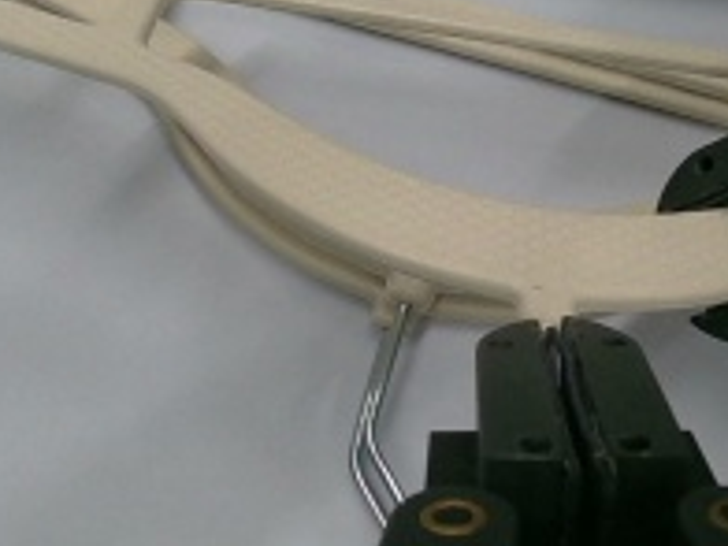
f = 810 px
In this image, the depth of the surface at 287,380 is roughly sixteen centimetres.
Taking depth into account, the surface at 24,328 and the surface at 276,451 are five centimetres apart.
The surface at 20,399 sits sixteen centimetres from the camera.
